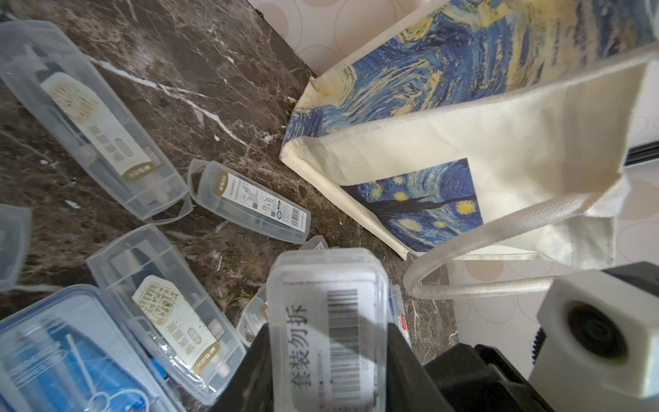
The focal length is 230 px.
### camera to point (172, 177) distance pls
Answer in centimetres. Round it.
About 18 cm.

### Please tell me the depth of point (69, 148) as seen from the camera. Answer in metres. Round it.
About 0.14 m.

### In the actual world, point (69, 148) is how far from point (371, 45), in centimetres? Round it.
About 30 cm.

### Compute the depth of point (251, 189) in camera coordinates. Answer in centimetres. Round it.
About 23 cm.

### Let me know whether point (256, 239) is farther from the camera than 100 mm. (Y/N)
Y.

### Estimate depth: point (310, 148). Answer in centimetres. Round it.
About 27 cm.

